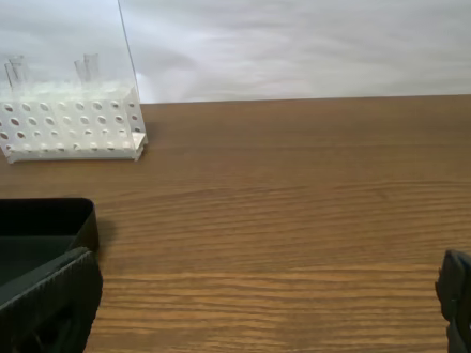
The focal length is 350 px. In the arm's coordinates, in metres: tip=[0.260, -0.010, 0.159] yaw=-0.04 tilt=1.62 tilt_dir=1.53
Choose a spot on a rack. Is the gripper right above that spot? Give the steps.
Rack: at (64, 121)
Going straight down, the gripper lands: below the picture
Error right in the picture ≈ -0.281 m
Error up in the picture ≈ 0.311 m
Picture right, in the arm's axes = (cos(yaw), sin(yaw)) = (cos(-0.04), sin(-0.04)) = (0.999, -0.040)
Picture up, in the arm's axes = (-sin(yaw), cos(yaw)) = (0.040, 0.999)
Move = error right * picture right + error up * picture up = -0.281 * (0.999, -0.040) + 0.311 * (0.040, 0.999) = (-0.268, 0.322) m
Goal = tip + move = (0.260, -0.010) + (-0.268, 0.322) = (-0.008, 0.312) m
Distance to move = sqrt((-0.268)^2 + 0.322^2) = 0.419 m
Lined up (within 0.02 m)? 0.419 >= 0.02, so no
